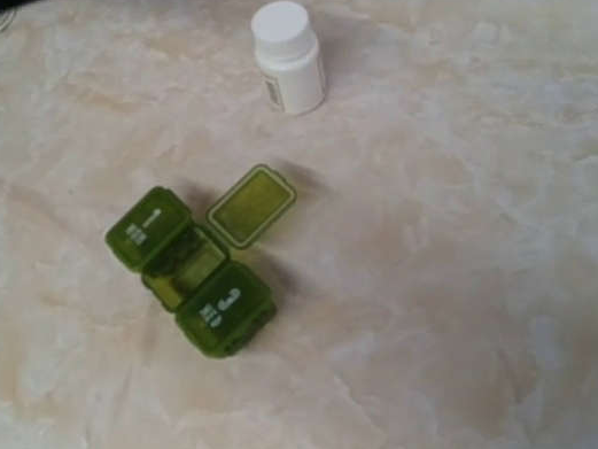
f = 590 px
Pixel x=54, y=302 is how far from the camera, in centimetres?
30 cm

How far apart, point to point, are pixel x=183, y=39 and pixel x=290, y=122, in centimetres?
10 cm

Guess how far pixel x=290, y=122 is from the lens. I need it in centimetres.
33 cm

Check whether the distance from the camera to pixel x=145, y=77 exceeds 10 cm. (yes/no)
yes

Estimate how far from the lens pixel x=597, y=200 is. I need it in centimetres.
28 cm

Which is more close to camera, pixel x=183, y=39 or pixel x=348, y=332?
pixel x=348, y=332

depth of pixel x=432, y=6
I need it in centimetres.
35 cm

